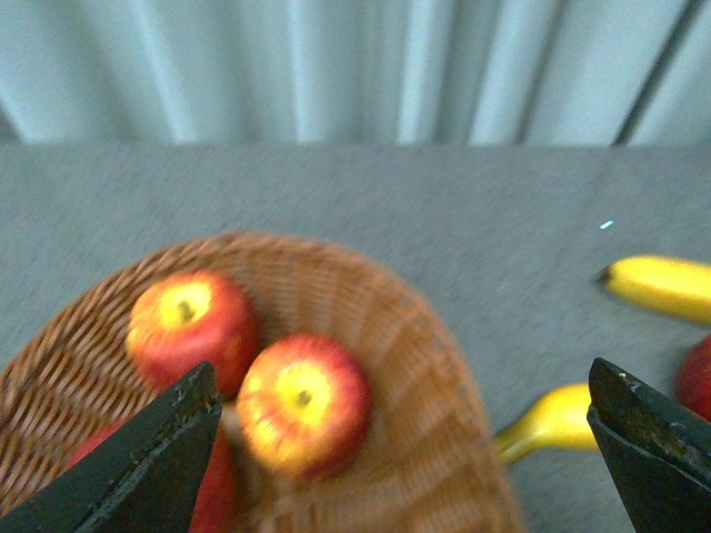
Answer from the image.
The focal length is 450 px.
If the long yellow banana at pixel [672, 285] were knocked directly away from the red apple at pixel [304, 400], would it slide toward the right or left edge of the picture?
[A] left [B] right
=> B
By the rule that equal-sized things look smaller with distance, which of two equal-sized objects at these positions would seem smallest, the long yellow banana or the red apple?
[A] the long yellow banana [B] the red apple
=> A
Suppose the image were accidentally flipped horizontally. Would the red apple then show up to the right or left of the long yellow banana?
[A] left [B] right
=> B
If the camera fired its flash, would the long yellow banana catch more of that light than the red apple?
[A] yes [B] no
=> B
